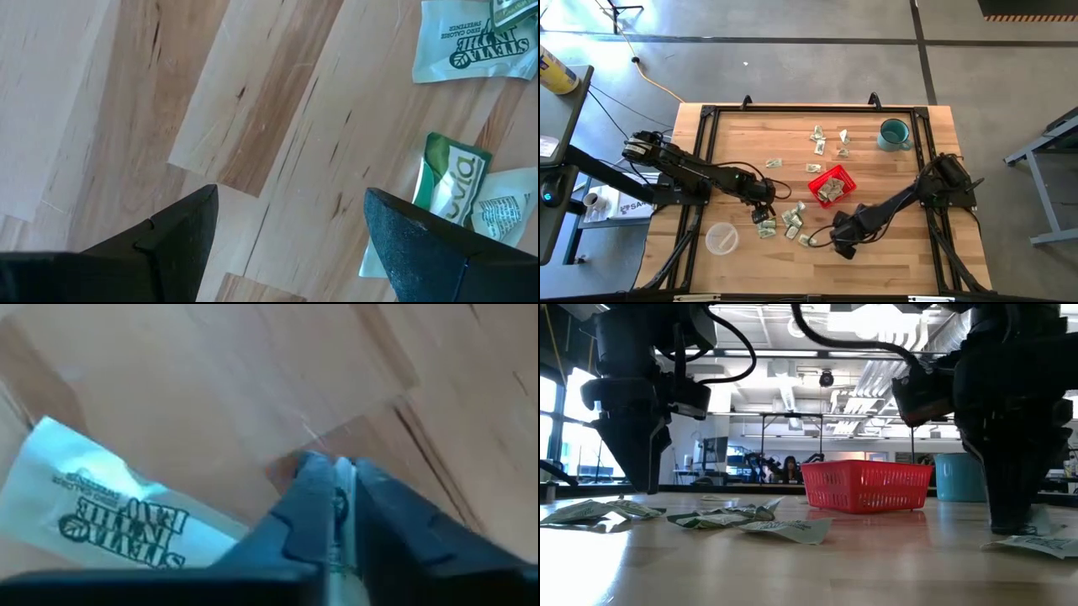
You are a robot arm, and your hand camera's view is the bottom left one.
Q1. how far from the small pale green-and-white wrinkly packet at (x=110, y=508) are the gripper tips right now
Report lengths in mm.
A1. About 59 mm from the small pale green-and-white wrinkly packet at (x=110, y=508).

